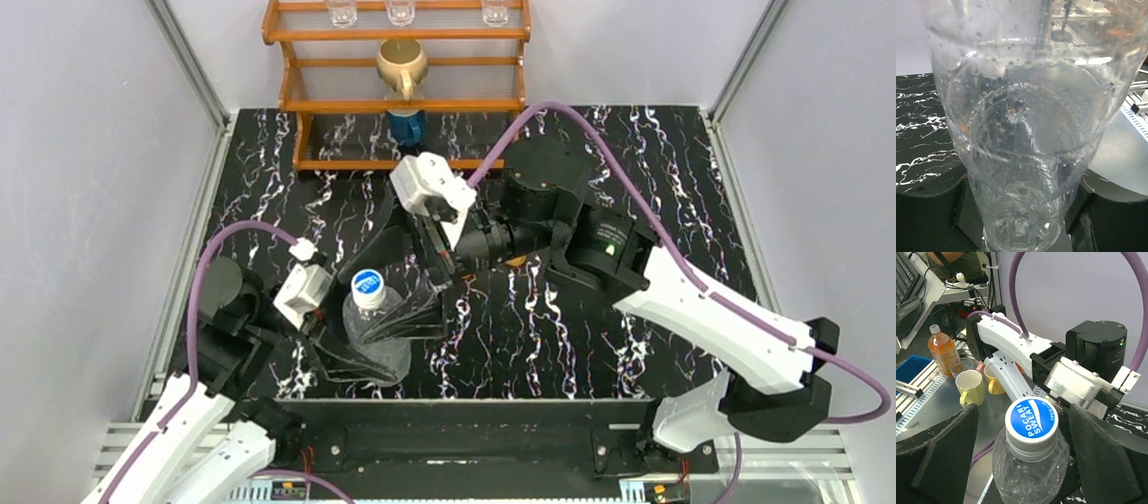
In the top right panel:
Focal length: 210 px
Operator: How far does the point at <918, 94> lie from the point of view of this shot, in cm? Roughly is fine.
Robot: 67cm.
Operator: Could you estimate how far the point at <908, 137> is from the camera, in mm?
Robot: 554mm.
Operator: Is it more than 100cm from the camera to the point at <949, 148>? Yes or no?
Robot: No.
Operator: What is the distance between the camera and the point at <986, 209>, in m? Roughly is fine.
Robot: 0.10m.
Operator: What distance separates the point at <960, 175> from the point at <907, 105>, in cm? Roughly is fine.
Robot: 64cm.
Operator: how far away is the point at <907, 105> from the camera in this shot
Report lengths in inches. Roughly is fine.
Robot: 25in.
